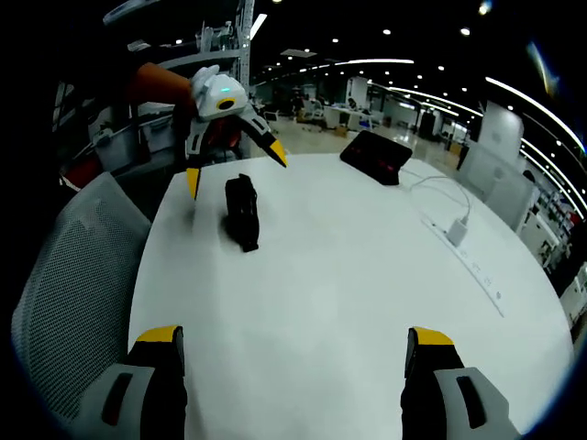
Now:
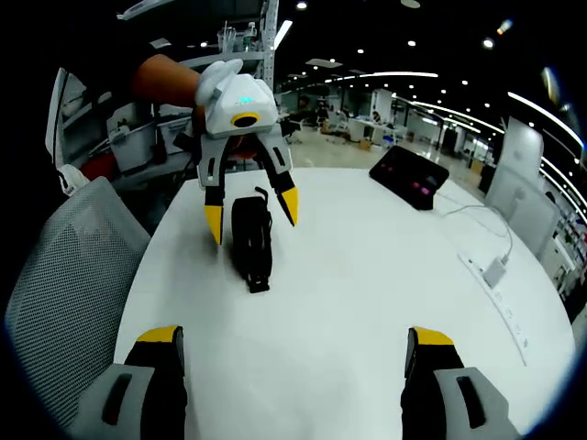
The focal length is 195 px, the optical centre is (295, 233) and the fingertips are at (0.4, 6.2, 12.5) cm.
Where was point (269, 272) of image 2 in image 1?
[257, 235]
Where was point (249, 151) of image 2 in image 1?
[230, 139]
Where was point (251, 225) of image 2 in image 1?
[242, 198]
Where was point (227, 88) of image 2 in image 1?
[213, 84]
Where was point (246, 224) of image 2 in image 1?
[237, 197]
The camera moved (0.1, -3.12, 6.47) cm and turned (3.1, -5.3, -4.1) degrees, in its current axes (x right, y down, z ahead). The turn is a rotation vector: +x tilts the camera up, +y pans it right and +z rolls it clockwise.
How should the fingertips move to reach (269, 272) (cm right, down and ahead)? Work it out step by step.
Same point in image 1: (257, 235)
Lens distortion: small
Corrected for the turn = (257, 235) rotated by (-3.1, 5.3, 4.1) degrees = (275, 243)
Parallax in y = 243 - 272 = -29 px
Pixels from centre = 243 - 233 = 10 px
Depth = (focal length * move down - pixels from centre * move ahead) / parallax = (195 * (-3.12) - 10 * 6.47) / (-29) = (-608.4 - 64.7) / (-29) = -673.1 / (-29) = 23.2 cm
Right of the camera ≈ -3.2 cm
Down from the camera ≈ 4.8 cm
Offset = (right, down, depth) - fingertips = (-3.2, 4.8, 23.2) - (0.4, 6.2, 12.5) = (-3.6, -1.4, 10.7) cm
Between the fingers? no
